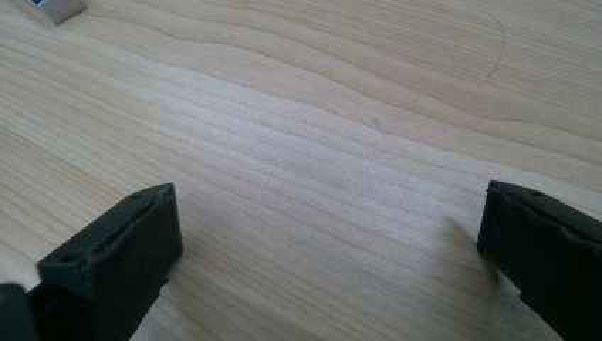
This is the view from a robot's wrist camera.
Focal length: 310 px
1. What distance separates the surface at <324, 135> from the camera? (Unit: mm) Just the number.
121
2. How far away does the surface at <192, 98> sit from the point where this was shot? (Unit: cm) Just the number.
12.9
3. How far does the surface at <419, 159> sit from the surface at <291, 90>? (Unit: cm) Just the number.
5.9
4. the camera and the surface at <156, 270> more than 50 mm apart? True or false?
true
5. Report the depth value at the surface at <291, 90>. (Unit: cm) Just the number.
13.1
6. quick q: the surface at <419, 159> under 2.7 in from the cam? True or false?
false
